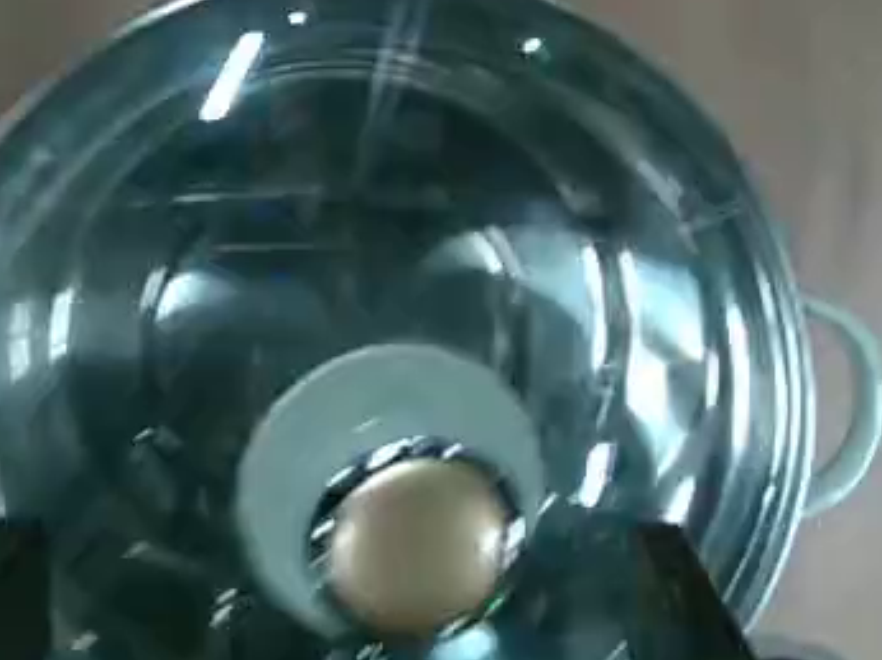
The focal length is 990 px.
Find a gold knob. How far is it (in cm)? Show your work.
Pixel: (409, 538)
Opposite edges: (327, 538), (505, 554)
Size in pixels = √((505 - 327)² + (554 - 538)²) = 179 px
True size ≈ 3.6 cm
Distance from the camera = focal length × true size / size in pixels = 990 × 3.6 / 179 = 19.9 cm
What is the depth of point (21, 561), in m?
0.131
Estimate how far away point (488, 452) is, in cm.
20.4
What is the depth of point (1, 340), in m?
0.244
